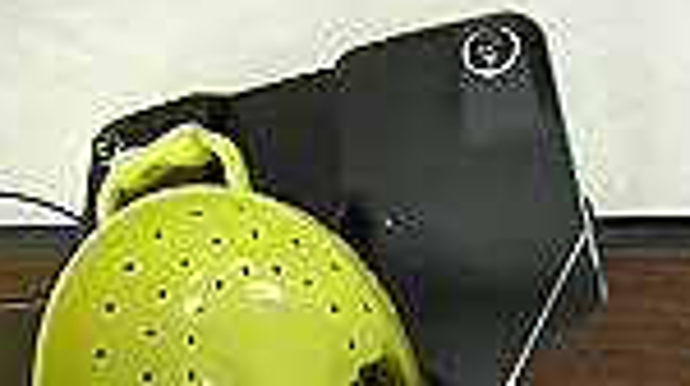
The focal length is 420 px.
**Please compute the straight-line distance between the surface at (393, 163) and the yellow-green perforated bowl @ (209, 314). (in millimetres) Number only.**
324

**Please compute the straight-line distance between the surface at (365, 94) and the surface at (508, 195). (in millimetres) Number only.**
189

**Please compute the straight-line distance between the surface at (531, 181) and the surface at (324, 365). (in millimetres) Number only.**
324

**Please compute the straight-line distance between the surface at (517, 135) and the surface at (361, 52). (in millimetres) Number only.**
199

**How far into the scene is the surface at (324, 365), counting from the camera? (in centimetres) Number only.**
14.1

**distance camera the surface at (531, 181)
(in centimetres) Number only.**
39.9

